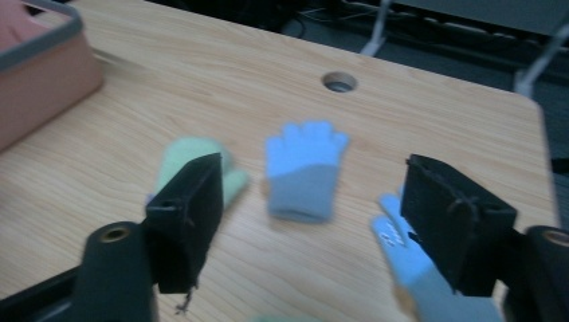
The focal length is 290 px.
Distance, the point at <69, 252> to the point at <275, 191>?
1) 18cm
2) 78cm
3) 162cm
4) 38cm
Answer: 1
Say how far the point at <277, 287> is from the point at <524, 90>.
1) 108cm
2) 357cm
3) 161cm
4) 240cm
Answer: 3
distance from camera to the point at <256, 93>?
1) 83cm
2) 38cm
Answer: 2
how far the point at <469, 43> from the point at <54, 255>
1) 198cm
2) 24cm
3) 48cm
4) 98cm
Answer: 1
How much larger is the depth of the point at <524, 90> than that of the point at <277, 287>?
1) 109cm
2) 163cm
Answer: 1
